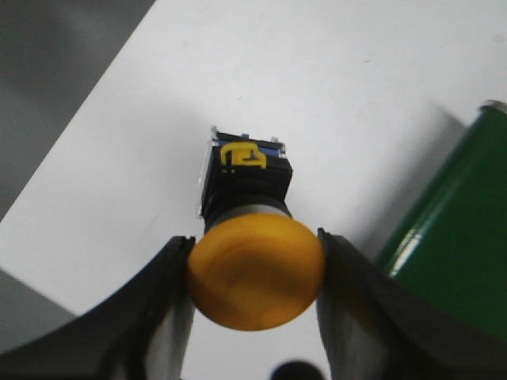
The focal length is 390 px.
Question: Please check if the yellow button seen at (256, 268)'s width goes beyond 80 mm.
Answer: no

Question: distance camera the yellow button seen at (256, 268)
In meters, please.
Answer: 0.10

